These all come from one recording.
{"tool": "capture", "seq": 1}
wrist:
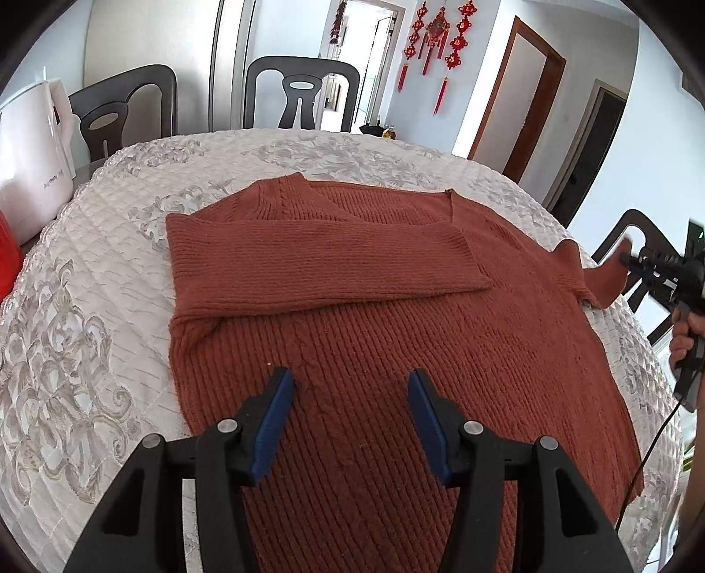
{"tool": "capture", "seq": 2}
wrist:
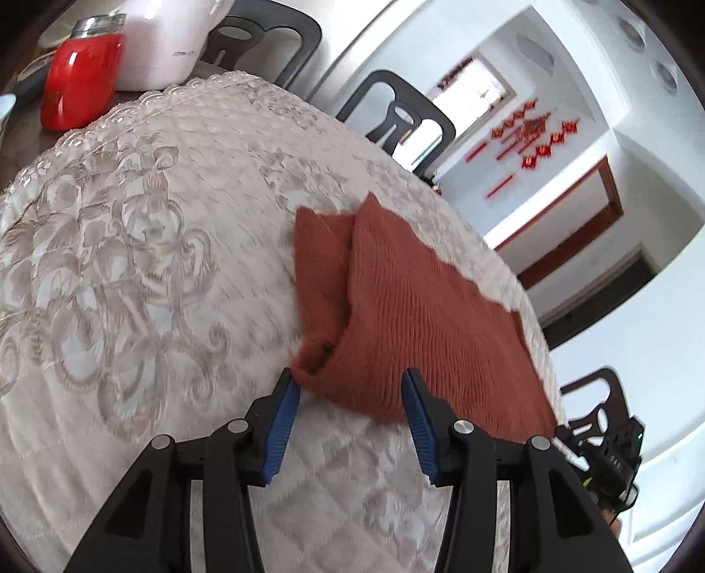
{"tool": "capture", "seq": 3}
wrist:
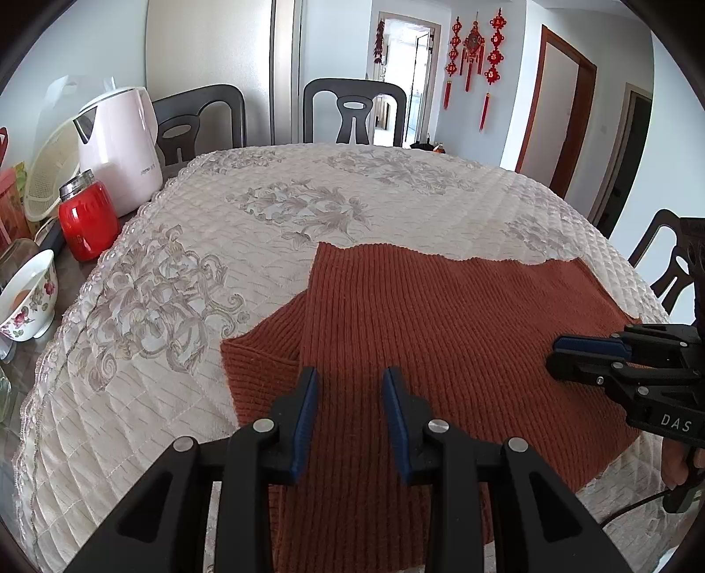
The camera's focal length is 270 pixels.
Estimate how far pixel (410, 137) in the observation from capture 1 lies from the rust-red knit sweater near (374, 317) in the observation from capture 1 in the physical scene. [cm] 272
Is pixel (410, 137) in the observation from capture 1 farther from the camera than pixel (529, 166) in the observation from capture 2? yes
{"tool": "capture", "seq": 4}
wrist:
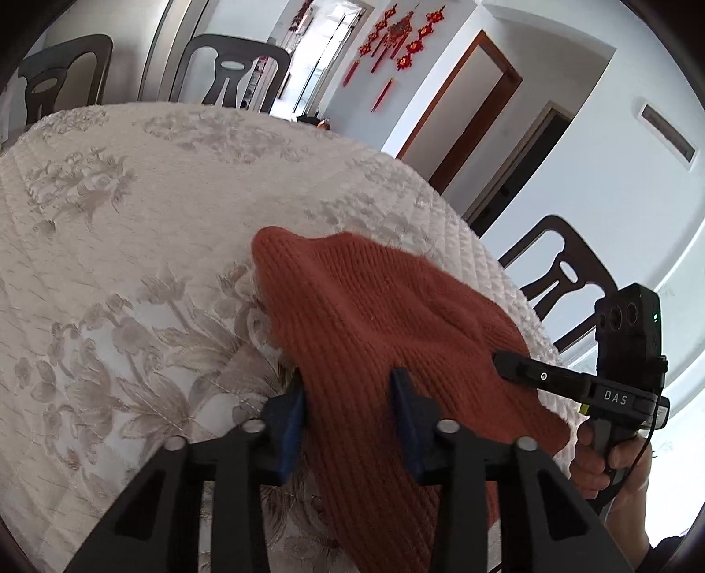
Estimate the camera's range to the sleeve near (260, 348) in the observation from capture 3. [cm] 13
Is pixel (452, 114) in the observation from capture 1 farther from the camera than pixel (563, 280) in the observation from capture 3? yes
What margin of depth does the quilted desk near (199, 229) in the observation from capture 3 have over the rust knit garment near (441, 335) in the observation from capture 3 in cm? 9
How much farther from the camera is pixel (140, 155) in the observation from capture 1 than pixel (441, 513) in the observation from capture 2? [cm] 15
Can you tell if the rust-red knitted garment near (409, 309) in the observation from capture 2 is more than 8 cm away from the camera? yes
